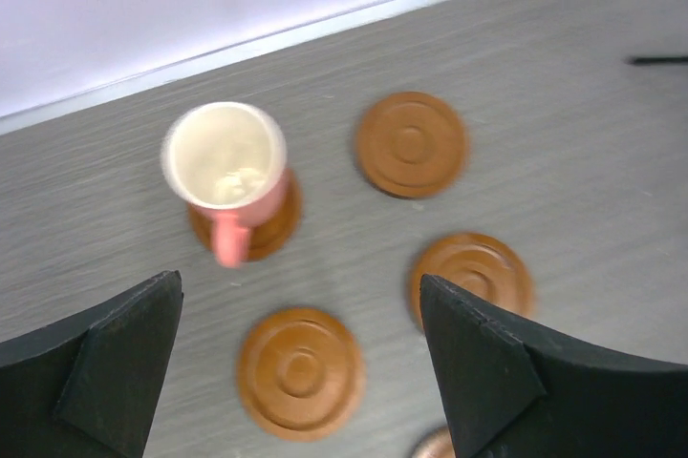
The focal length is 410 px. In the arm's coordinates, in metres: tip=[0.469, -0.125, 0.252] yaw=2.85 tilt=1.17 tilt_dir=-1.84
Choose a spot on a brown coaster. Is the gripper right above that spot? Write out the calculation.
Brown coaster: at (299, 367)
Going straight down, the gripper lands at: (313, 325)
Offset right in the picture: about -0.012 m
Offset up in the picture: about -0.035 m
Picture right, in the arm's axes = (cos(yaw), sin(yaw)) = (cos(2.85), sin(2.85)) = (-0.958, 0.287)
Picture up, in the arm's axes = (-sin(yaw), cos(yaw)) = (-0.287, -0.958)
Move = offset right * picture right + offset up * picture up = -0.012 * (-0.958, 0.287) + (-0.035) * (-0.287, -0.958) = (0.022, 0.030) m
Target = tip + move = (0.469, -0.125) + (0.022, 0.030) = (0.491, -0.095) m
Distance to move = sqrt(0.022^2 + 0.030^2) = 0.037 m
Lined up (within 0.02 m)? 0.037 >= 0.02, so no
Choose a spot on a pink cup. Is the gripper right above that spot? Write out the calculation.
Pink cup: at (224, 156)
Going straight down, the gripper lands at: (313, 325)
Offset right in the picture: about -0.070 m
Offset up in the picture: about 0.127 m
Picture right, in the arm's axes = (cos(yaw), sin(yaw)) = (cos(2.85), sin(2.85)) = (-0.958, 0.287)
Picture up, in the arm's axes = (-sin(yaw), cos(yaw)) = (-0.287, -0.958)
Move = offset right * picture right + offset up * picture up = -0.070 * (-0.958, 0.287) + 0.127 * (-0.287, -0.958) = (0.031, -0.142) m
Target = tip + move = (0.469, -0.125) + (0.031, -0.142) = (0.500, -0.267) m
Distance to move = sqrt(0.031^2 + (-0.142)^2) = 0.145 m
Lined up (within 0.02 m)? 0.145 >= 0.02, so no
